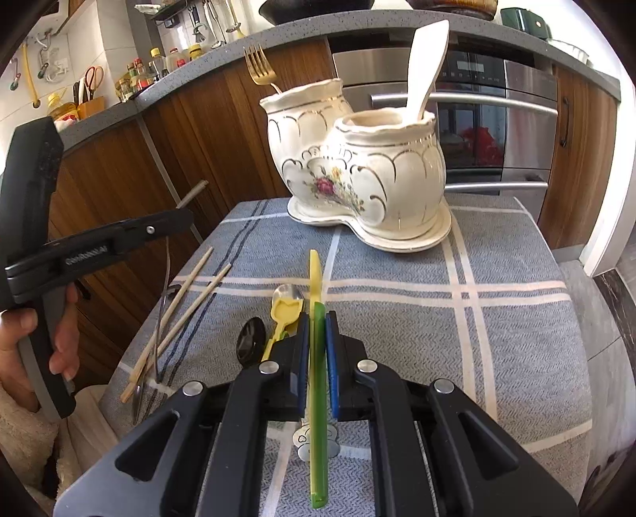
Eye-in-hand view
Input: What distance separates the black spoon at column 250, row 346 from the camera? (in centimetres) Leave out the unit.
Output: 17.0
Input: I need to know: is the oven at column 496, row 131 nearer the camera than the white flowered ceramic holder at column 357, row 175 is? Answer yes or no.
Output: No.
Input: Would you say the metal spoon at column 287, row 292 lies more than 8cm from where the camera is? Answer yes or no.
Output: Yes.
